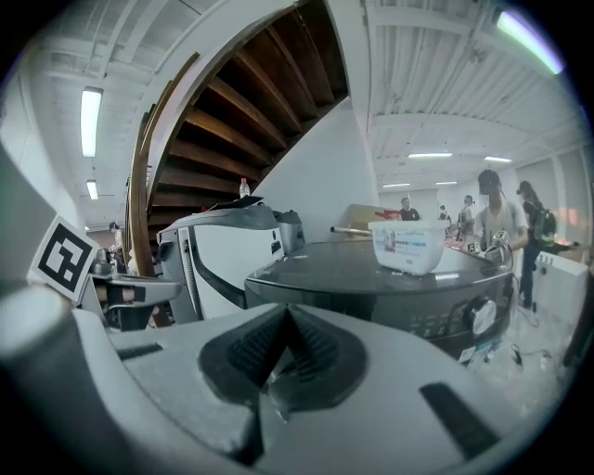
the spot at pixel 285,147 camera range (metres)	1.6
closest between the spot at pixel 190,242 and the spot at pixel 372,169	spot at pixel 190,242
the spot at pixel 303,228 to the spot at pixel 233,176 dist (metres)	1.0
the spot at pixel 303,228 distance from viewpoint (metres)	1.7
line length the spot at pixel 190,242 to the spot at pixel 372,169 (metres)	2.2
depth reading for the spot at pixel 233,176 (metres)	1.5
